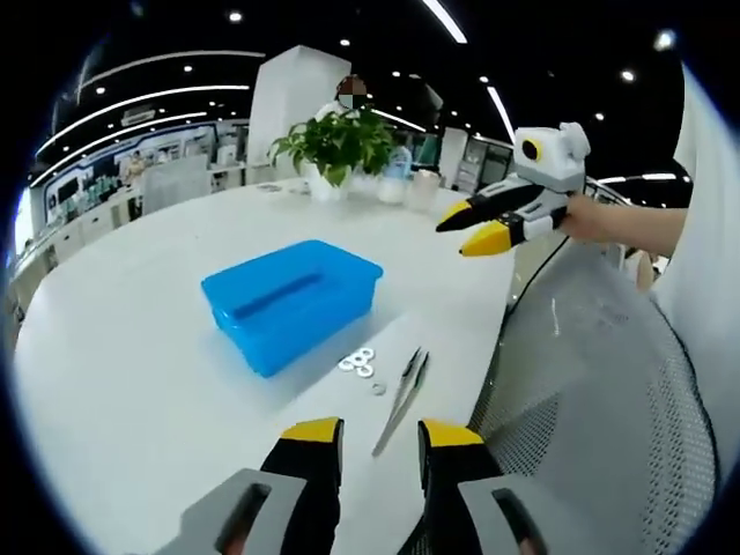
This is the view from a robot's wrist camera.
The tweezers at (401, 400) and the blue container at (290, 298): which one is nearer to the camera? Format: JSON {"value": "tweezers"}
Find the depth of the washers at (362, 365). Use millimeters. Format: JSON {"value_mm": 223}
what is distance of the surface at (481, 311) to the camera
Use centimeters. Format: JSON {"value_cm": 33.3}
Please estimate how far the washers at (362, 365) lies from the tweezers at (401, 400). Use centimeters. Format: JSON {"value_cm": 5.0}
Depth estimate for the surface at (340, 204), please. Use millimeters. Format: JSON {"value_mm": 726}
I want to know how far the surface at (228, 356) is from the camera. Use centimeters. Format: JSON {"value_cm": 19.9}
